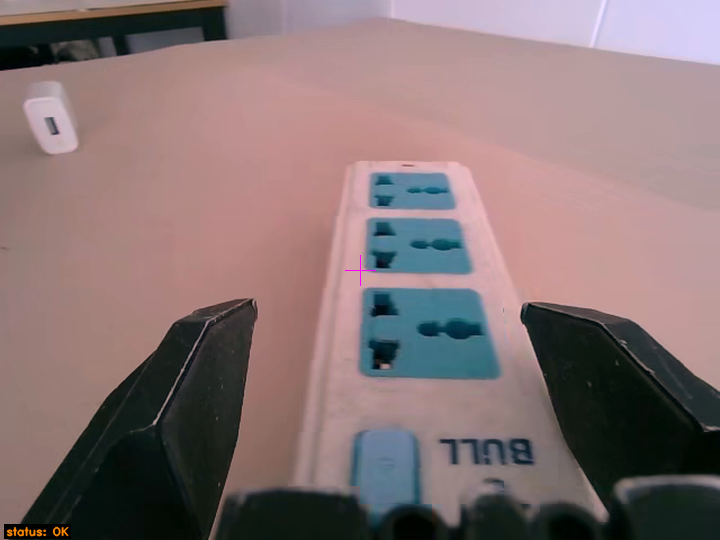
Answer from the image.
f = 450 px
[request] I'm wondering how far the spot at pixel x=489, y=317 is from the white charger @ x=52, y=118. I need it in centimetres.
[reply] approx. 32.8cm
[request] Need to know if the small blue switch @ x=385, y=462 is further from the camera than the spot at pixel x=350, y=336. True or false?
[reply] false
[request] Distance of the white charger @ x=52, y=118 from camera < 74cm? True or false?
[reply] true
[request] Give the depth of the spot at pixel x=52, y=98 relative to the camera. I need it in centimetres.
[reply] approx. 29.5cm
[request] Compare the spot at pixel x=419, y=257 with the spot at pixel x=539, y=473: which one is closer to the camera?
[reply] the spot at pixel x=539, y=473
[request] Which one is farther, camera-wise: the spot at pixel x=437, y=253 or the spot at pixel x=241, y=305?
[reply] the spot at pixel x=437, y=253
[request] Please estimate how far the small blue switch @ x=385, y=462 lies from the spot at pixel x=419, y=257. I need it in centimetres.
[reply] approx. 6.7cm
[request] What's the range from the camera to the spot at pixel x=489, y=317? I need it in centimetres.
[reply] approx. 11.1cm
